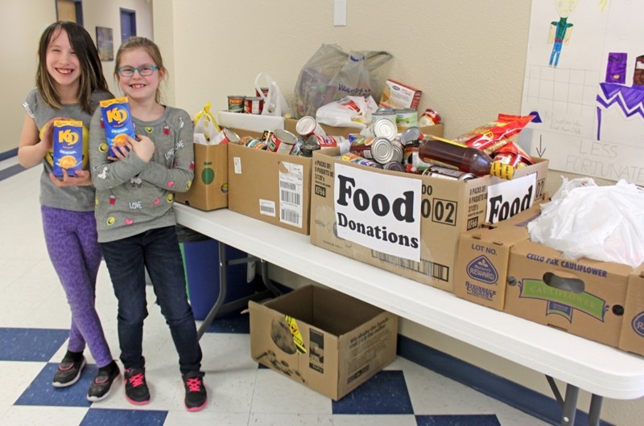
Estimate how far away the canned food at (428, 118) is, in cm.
198.0
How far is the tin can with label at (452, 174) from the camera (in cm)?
130.4
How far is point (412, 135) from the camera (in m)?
1.492
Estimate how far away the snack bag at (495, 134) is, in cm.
144.6
